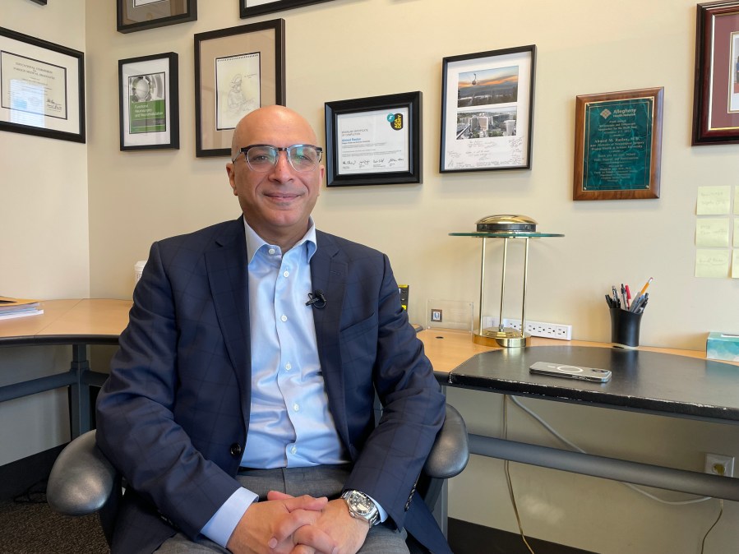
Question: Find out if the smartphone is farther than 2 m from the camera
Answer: no

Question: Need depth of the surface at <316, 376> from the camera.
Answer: The camera sees the surface at <316, 376> at a depth of 1.28 m.

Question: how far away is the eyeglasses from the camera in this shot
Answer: Looking through the camera, the eyeglasses are about 1.27 m away.

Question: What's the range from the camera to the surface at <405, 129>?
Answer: The depth at the surface at <405, 129> is 1.76 m.

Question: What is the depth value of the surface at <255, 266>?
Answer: Seen from the camera, the surface at <255, 266> lies at a depth of 1.30 m.

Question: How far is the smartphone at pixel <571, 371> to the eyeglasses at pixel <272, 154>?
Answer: A straight line from the smartphone at pixel <571, 371> to the eyeglasses at pixel <272, 154> would be 0.66 m long.

